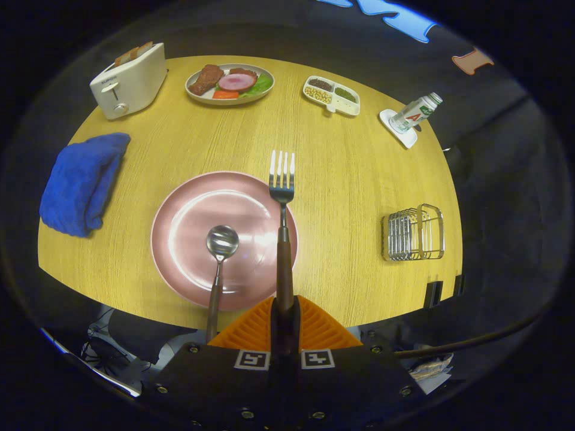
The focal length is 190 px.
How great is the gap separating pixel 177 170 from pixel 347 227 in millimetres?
311

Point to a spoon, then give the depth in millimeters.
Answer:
(221,251), 248 millimeters

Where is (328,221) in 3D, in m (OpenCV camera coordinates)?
(0.070, 0.011, 0.324)

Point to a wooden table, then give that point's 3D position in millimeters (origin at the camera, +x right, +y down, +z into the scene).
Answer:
(344,179), at (111, -81, 358)

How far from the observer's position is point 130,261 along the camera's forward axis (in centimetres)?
21.4

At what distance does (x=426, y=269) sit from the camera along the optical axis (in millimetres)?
361

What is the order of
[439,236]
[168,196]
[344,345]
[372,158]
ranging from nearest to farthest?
1. [344,345]
2. [168,196]
3. [439,236]
4. [372,158]

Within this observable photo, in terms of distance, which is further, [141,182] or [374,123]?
[374,123]

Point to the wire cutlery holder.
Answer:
(414,233)

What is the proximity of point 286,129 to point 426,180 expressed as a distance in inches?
16.85

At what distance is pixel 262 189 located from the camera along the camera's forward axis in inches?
11.00

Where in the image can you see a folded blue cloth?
(79, 183)

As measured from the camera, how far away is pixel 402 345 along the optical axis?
102.7 centimetres

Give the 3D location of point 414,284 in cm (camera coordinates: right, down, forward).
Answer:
(29.0, 18.0, 34.2)

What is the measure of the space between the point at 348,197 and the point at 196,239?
0.273 m

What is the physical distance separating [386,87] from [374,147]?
42.0 cm

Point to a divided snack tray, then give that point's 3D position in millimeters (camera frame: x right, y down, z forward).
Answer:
(333, 94), at (121, -372, 408)

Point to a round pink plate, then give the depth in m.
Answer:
[188, 203], 0.253 m

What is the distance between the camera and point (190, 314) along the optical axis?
0.723 ft

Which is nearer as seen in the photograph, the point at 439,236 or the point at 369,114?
the point at 439,236

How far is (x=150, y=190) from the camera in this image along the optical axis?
251 millimetres

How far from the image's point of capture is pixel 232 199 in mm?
277

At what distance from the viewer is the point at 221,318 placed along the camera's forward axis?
0.763ft
